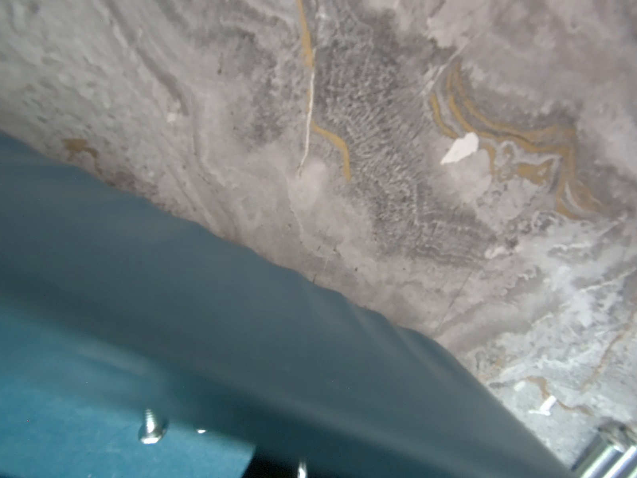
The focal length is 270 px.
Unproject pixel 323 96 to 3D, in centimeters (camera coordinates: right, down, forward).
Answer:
(0.1, -3.9, 7.9)

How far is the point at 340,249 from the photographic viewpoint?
0.305 feet

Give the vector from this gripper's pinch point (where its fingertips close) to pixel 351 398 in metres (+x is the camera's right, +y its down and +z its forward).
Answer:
(0.012, -0.015, -0.032)

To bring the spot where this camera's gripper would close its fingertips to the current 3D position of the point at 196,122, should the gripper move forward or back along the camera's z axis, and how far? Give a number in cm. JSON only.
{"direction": "back", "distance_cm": 1.9}

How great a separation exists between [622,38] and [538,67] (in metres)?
0.03

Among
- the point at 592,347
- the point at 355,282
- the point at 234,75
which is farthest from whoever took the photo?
the point at 592,347

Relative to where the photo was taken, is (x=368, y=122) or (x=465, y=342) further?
(x=465, y=342)

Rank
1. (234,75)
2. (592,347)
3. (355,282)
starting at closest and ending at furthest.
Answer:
(234,75)
(355,282)
(592,347)

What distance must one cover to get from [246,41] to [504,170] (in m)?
0.09

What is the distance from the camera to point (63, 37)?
6.6 cm

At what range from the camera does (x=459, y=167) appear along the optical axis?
91 mm

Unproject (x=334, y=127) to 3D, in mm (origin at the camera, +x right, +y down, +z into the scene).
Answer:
(5, -32, 82)

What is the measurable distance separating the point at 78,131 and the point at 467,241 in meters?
0.13

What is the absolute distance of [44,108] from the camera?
0.230 feet

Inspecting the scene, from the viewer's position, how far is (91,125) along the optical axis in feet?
0.24

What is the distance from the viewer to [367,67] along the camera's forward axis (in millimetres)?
78

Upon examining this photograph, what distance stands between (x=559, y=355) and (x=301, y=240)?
122 mm

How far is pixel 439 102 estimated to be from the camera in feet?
0.28

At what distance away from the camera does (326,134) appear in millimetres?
82

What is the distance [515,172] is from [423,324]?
5.9cm

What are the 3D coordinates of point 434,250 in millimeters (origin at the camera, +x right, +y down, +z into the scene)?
(41, 4, 98)

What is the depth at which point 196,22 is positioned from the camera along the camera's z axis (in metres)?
0.07

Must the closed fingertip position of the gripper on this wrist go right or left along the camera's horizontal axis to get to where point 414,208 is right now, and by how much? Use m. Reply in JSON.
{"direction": "right", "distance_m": 0.036}

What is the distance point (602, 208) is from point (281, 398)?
0.13 meters

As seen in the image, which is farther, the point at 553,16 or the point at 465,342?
the point at 465,342

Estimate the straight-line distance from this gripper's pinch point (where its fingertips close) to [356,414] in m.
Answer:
0.04

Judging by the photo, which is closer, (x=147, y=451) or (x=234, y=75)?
(x=234, y=75)
